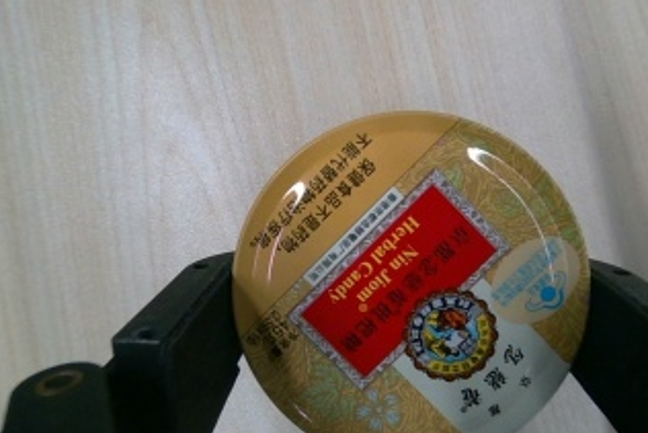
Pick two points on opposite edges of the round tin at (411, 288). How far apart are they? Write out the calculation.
Physical size ≈ 6.7 cm
Edges: (234, 288), (587, 288)
Size in the image = 587 - 234 = 353 px
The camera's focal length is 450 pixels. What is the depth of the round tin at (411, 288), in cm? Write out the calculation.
Distance = focal length × physical size / size in the image = 450 × 6.7 / 353 = 8.5 cm
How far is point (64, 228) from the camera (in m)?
0.13
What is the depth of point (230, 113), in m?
0.13
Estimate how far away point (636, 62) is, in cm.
12.8
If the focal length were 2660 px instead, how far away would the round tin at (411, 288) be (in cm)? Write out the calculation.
Distance = focal length × physical size / size in the image = 2660 × 6.7 / 353 = 50.5 cm
